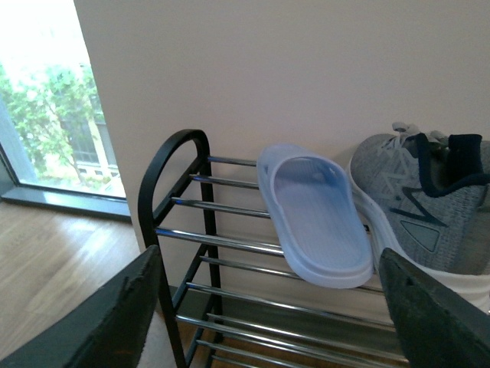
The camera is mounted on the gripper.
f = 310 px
the grey knit sneaker at (x=429, y=202) fingertip range (centimeters)	18.5
the pale blue slide at (x=315, y=215) lateral position vs fingertips (centimeters; positive means right)	+6.8
fingertip plane to the pale blue slide at (x=315, y=215) (centimeters)	19.7
